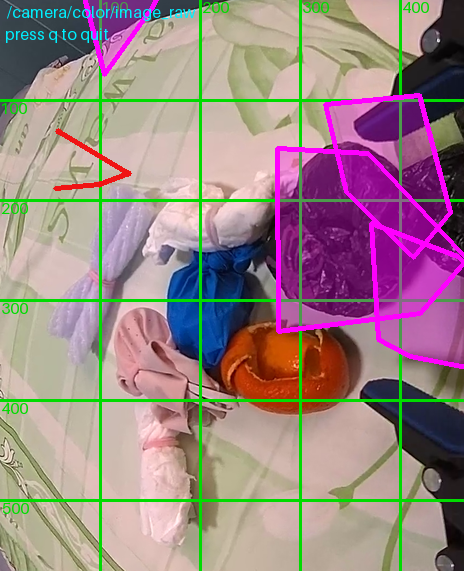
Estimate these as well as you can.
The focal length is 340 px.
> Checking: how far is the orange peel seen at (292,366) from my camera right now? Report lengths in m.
around 0.148 meters
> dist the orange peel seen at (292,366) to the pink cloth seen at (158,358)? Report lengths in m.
around 0.069 meters
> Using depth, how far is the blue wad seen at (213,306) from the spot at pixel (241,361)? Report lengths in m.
around 0.030 meters
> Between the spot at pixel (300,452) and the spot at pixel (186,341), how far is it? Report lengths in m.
around 0.085 meters
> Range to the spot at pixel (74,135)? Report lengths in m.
around 0.392 meters
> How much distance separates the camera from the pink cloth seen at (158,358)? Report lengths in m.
around 0.170 meters
